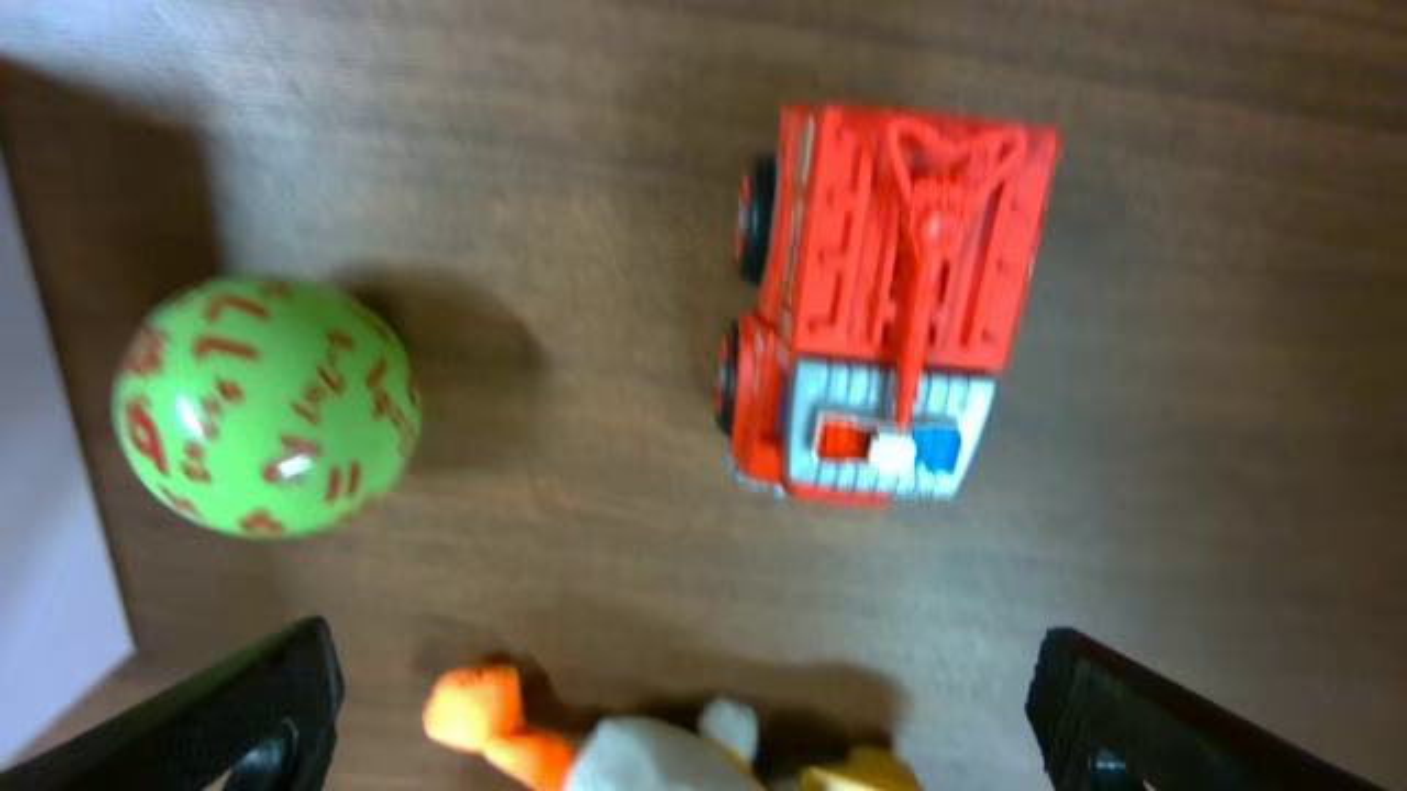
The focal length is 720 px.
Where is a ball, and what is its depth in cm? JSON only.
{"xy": [267, 396], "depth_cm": 15.2}
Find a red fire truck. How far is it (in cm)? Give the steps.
Location: (891, 205)
Edge pixels: (856, 502), (907, 110)
Apparent span = sqrt((907 - 856)^2 + (502 - 110)^2) = 395 px
Real span ≈ 7.9 cm
Distance = focal length * real span / apparent span = 720 * 7.9 / 395 = 14.4 cm
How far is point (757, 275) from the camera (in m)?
0.181
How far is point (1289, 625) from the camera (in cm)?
24.2
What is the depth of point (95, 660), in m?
0.227
